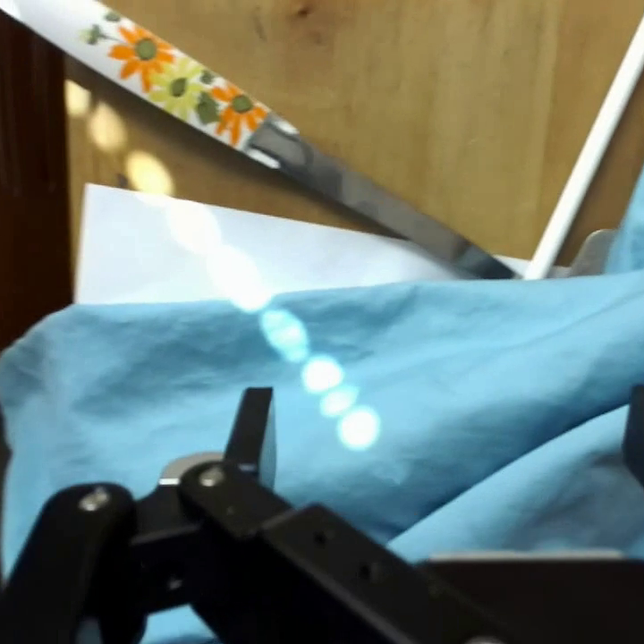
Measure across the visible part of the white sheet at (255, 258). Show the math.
True size ≈ 15.6 cm
Endpoints: (78, 243), (460, 277)
Size in pixels = √((460 − 78)² + (277 − 243)²) = 384 px
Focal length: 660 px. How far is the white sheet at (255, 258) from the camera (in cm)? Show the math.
Depth = focal length × true size ÷ size in pixels = 660 × 15.6 ÷ 384 = 26.8 cm
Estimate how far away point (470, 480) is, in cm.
22.4
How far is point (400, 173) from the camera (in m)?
0.27
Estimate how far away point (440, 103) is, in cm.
26.7
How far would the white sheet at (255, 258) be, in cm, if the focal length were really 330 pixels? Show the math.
Depth = focal length × true size ÷ size in pixels = 330 × 15.6 ÷ 384 = 13.4 cm
